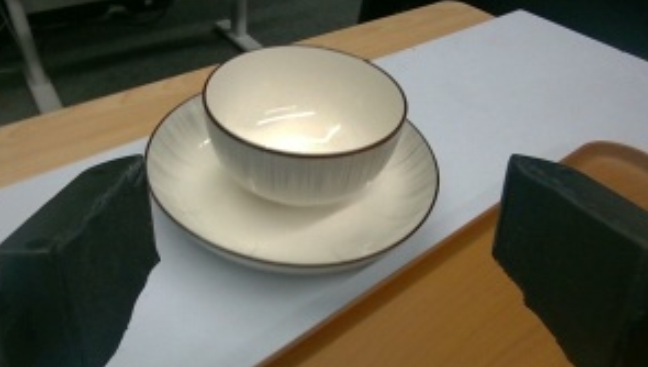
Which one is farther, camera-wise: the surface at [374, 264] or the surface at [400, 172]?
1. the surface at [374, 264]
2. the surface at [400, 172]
2
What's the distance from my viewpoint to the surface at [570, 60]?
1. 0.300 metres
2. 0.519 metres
2
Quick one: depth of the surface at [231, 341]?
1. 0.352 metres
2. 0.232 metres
2
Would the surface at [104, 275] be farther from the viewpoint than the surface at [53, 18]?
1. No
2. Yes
1
